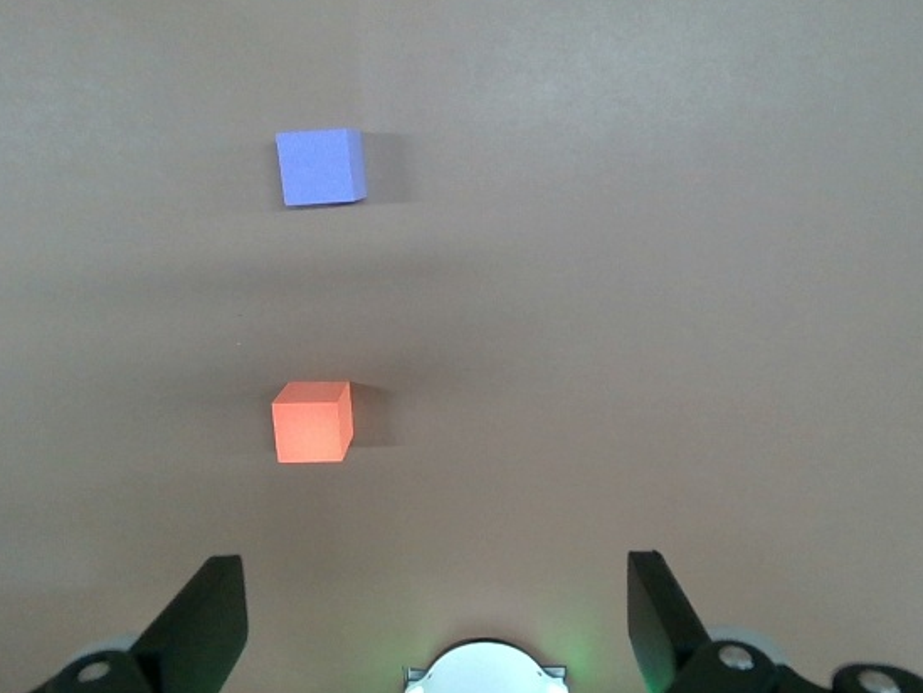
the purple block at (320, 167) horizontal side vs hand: left
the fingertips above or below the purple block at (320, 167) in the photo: below
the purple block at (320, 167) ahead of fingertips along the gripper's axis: 40 centimeters
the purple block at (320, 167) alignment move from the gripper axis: left by 12 centimeters, then up by 15 centimeters
